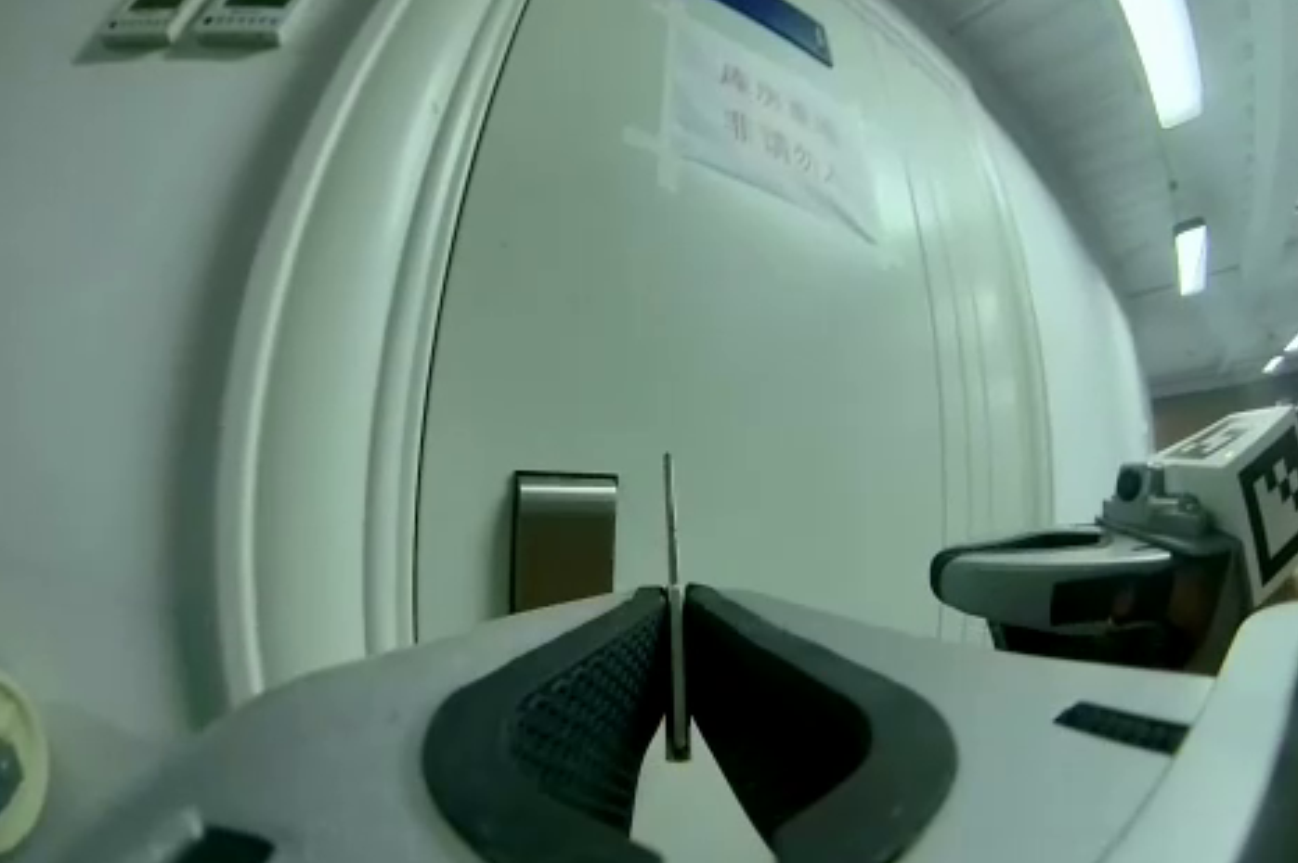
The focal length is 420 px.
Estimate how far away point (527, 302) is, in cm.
28.0
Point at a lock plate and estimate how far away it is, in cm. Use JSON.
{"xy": [561, 541], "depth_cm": 25.8}
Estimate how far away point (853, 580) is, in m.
0.38
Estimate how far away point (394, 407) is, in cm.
22.7
